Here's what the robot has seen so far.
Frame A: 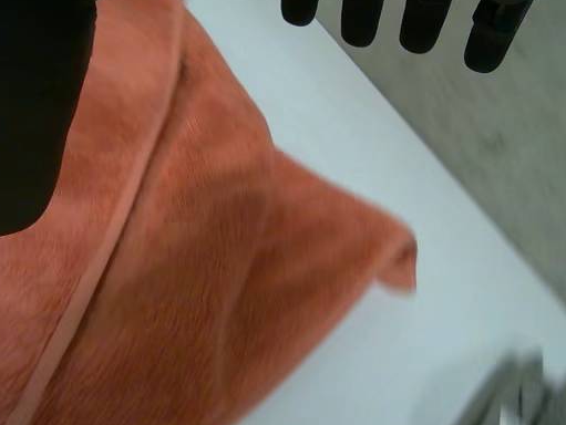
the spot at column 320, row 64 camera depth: 0.583 m
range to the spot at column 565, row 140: 0.532 m
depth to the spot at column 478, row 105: 0.584 m
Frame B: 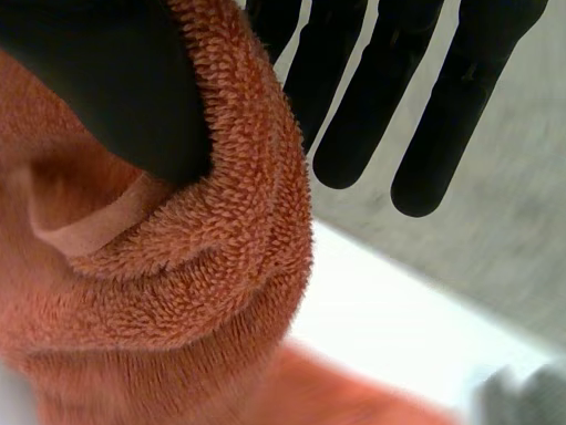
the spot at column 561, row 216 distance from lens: 0.591 m
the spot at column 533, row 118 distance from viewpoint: 0.567 m
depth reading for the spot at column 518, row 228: 0.613 m
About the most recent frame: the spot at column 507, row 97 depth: 0.570 m
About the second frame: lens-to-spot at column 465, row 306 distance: 0.575 m
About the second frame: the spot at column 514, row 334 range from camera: 0.564 m
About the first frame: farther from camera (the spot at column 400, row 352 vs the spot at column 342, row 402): the spot at column 400, row 352
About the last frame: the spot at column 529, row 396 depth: 0.374 m
